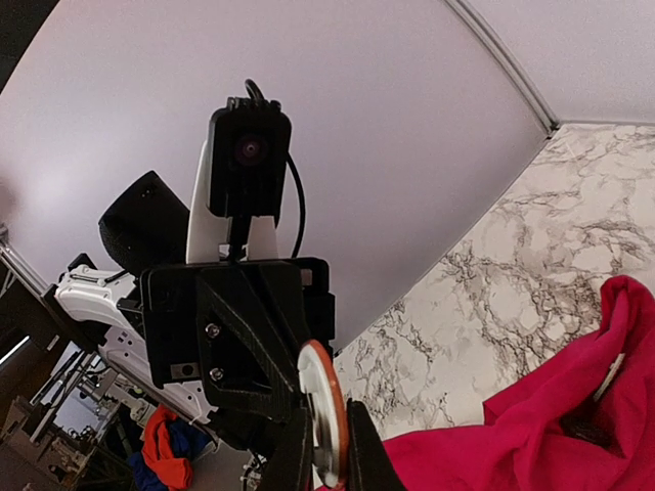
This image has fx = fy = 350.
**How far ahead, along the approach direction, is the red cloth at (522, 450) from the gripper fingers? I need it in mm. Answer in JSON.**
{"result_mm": 27}

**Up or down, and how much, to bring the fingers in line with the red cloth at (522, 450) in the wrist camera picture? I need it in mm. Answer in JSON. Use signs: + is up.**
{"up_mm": -91}

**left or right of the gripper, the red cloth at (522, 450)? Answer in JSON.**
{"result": "right"}

